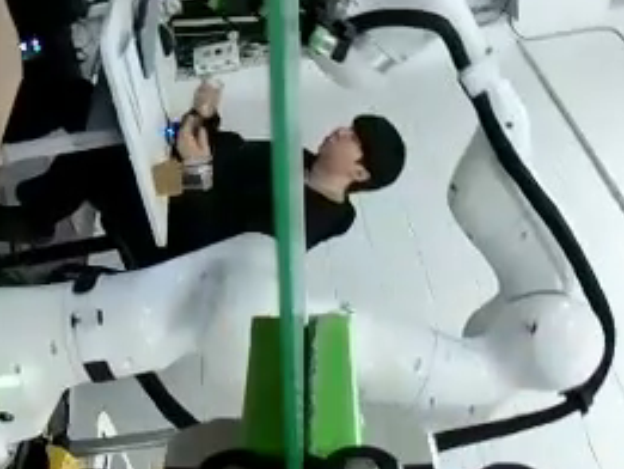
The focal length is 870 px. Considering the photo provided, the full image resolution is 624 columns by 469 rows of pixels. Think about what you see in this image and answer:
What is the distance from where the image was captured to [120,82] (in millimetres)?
1946

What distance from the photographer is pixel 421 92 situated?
15.583 ft

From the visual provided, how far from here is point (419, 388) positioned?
87.0 cm

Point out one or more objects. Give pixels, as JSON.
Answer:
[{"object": "PCB", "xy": [285, 118]}]

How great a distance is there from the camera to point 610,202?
3.812 meters

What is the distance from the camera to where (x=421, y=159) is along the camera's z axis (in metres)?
4.370

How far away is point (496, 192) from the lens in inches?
37.19

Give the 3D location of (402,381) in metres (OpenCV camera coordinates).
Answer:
(0.091, 0.148, 0.860)

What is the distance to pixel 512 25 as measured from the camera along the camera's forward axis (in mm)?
5003

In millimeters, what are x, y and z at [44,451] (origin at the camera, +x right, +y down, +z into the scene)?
(-334, 278, 1037)

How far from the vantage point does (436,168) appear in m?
4.297
